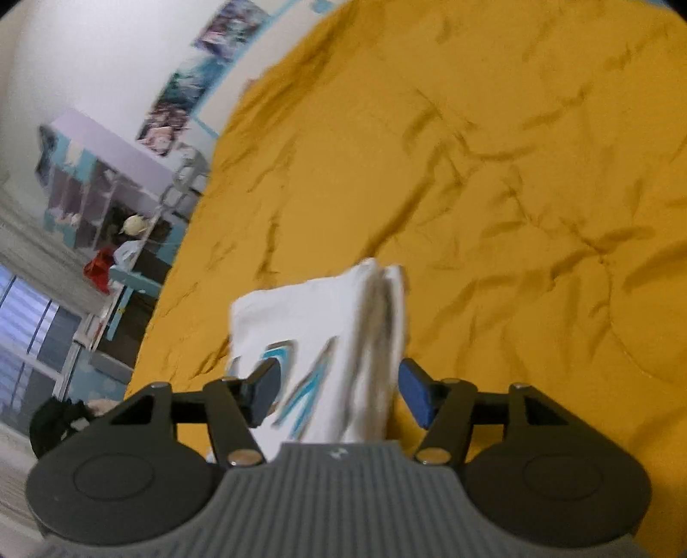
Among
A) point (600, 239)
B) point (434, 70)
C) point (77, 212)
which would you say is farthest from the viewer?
point (77, 212)

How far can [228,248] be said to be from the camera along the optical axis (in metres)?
0.721

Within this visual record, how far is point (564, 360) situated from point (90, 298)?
11.039 ft

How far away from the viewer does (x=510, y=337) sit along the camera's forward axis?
15.0 centimetres

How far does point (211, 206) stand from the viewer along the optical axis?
50.87 inches

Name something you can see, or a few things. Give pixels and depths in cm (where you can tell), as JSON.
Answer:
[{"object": "shirt", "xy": [300, 313]}, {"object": "window", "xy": [30, 326]}, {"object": "desk", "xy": [107, 206], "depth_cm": 216.2}, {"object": "bedspread", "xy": [515, 193], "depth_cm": 19.3}]

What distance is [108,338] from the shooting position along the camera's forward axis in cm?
201.0

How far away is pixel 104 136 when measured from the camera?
173.8 centimetres

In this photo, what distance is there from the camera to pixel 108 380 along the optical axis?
2275 millimetres

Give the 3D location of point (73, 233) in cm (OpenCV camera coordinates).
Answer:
(-256.0, -49.7, 219.7)

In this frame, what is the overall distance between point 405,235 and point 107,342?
280.9 centimetres

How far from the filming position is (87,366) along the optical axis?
7.056 feet

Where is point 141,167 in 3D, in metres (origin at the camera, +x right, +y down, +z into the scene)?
(-1.528, -0.906, 1.957)

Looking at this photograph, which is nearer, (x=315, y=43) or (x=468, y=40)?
(x=468, y=40)

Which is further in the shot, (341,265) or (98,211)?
(98,211)

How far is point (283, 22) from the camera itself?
1275 millimetres

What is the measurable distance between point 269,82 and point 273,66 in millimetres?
151

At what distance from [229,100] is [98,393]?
8.728 feet
